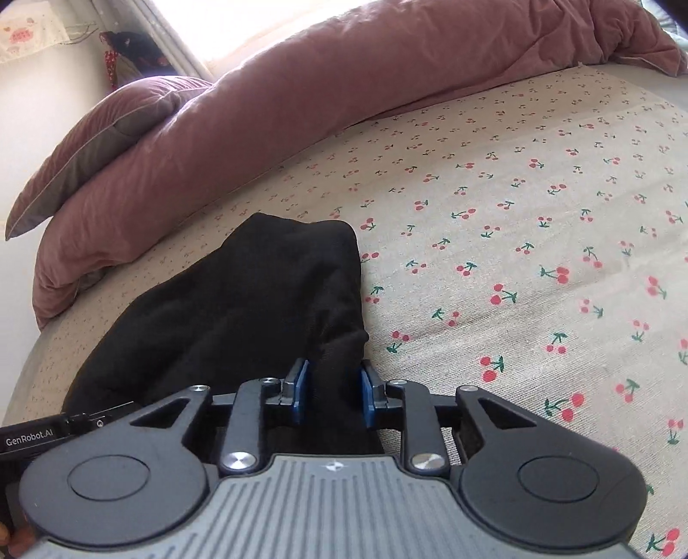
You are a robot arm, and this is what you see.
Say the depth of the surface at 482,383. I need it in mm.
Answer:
153 millimeters
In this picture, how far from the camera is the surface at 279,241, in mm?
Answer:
229 millimeters
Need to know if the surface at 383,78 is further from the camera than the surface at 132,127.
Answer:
Nope
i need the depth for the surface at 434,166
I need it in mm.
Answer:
310 millimeters
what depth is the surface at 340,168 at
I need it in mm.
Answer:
396 millimeters
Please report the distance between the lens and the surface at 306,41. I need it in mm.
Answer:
396 millimeters
